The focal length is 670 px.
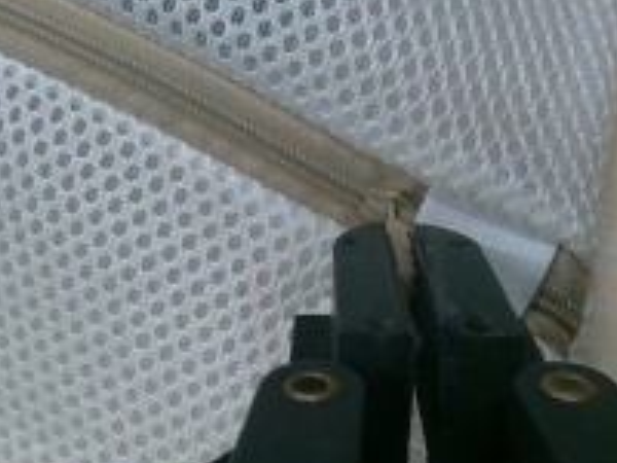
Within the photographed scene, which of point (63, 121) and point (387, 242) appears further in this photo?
point (63, 121)

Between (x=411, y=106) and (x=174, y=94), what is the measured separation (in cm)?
4.4

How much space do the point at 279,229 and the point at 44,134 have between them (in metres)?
0.05

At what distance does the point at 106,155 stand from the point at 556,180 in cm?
7.7

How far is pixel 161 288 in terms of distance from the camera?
0.386 ft

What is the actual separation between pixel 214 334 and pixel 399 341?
0.162 feet

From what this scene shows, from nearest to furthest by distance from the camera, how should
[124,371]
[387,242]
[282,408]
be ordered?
[282,408] → [387,242] → [124,371]

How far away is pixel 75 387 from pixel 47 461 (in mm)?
16

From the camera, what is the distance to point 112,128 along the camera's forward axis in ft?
0.40

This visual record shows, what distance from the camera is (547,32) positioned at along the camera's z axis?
0.13 metres

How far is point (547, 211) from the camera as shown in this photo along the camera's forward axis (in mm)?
107

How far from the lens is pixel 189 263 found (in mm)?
116

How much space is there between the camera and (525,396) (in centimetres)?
6.5

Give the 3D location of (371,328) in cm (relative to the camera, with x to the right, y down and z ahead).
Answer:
(0.7, 1.1, 7.4)

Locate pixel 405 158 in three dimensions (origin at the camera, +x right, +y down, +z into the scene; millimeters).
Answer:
(17, -12, 114)

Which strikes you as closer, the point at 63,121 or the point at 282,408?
the point at 282,408

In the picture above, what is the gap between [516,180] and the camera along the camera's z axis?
0.11 metres

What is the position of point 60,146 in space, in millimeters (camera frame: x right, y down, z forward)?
(-44, -15, 122)

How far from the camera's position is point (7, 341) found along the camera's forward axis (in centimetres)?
12.9

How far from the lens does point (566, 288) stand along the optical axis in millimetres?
102

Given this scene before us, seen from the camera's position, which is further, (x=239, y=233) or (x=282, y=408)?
(x=239, y=233)

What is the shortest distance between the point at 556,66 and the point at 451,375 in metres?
0.07

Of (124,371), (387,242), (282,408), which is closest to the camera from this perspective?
(282,408)
